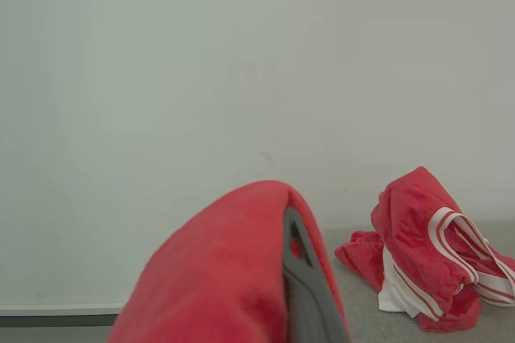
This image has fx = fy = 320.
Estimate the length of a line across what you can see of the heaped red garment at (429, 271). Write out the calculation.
Real size: about 12.4 cm
Endpoints: (393, 310), (474, 224)
Size in the image = sqrt((474 - 393)^2 + (310 - 224)^2) = 118 px
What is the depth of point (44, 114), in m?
0.562
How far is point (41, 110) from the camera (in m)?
0.559
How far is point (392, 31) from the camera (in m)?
0.516
